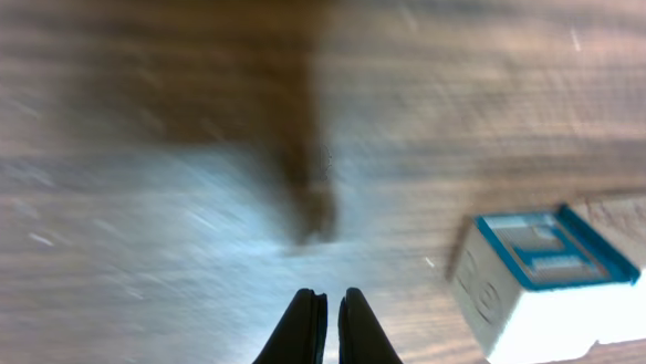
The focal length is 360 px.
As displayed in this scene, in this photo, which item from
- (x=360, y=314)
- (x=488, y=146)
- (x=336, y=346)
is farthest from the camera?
(x=336, y=346)

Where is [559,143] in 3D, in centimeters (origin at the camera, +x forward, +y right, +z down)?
(9.7, 6.4, -1.0)

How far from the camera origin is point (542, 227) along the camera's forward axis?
106 millimetres

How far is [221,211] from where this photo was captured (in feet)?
0.31

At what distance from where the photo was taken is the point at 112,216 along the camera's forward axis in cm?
9.1

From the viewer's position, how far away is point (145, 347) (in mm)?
123

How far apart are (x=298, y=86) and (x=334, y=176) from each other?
0.03 metres

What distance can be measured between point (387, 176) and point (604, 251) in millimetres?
63

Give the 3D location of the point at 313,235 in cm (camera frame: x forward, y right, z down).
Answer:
(10.3, -0.3, 1.5)

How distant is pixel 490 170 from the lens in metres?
0.10

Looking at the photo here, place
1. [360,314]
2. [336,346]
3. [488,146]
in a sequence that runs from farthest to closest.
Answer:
[336,346] > [488,146] > [360,314]

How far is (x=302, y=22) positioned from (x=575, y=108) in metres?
0.07

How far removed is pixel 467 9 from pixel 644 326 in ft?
0.33

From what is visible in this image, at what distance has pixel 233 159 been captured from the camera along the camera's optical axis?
87 mm

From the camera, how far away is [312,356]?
0.07 meters

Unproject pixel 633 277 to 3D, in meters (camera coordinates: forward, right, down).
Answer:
(0.090, 0.078, 0.024)

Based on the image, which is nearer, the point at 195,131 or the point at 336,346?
the point at 195,131

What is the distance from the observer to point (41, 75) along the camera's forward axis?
0.231 feet

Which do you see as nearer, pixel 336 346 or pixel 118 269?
pixel 118 269

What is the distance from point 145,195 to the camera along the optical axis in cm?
8.9

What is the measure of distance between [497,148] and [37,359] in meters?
0.16

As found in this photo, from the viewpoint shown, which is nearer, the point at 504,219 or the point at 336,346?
the point at 504,219

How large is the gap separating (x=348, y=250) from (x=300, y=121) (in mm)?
45
